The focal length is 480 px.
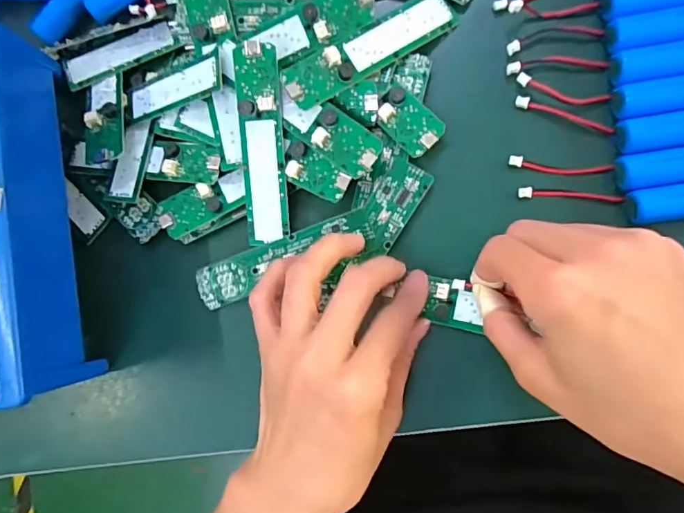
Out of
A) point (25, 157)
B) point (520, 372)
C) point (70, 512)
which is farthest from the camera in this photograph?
point (70, 512)

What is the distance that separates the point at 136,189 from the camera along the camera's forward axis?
0.304 meters

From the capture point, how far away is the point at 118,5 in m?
0.327

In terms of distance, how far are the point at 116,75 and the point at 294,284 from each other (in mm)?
193

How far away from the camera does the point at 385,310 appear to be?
256 millimetres

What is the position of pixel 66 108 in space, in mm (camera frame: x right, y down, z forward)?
(-189, -101, 328)

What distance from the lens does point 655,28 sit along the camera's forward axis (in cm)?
26.0

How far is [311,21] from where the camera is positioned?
0.280 metres

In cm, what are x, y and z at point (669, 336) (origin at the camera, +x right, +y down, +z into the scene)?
(12.5, 3.0, 18.5)

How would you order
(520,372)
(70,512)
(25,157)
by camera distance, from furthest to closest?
(70,512) > (25,157) > (520,372)

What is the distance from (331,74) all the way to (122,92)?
5.50 inches

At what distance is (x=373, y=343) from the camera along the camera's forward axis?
0.241 meters

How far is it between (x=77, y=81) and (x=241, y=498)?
0.276 meters

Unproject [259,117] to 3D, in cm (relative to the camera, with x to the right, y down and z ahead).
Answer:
(-4.8, -8.0, 27.8)

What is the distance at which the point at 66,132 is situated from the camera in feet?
1.079

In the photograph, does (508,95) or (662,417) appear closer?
(662,417)

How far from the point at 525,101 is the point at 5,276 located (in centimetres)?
29.4

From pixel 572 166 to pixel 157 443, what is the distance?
1.150 feet

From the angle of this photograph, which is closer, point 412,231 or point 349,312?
point 349,312

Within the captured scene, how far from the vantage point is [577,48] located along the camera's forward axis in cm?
28.2

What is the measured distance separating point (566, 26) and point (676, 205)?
0.120m

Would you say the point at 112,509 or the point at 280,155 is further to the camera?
the point at 112,509

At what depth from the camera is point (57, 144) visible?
29.8cm
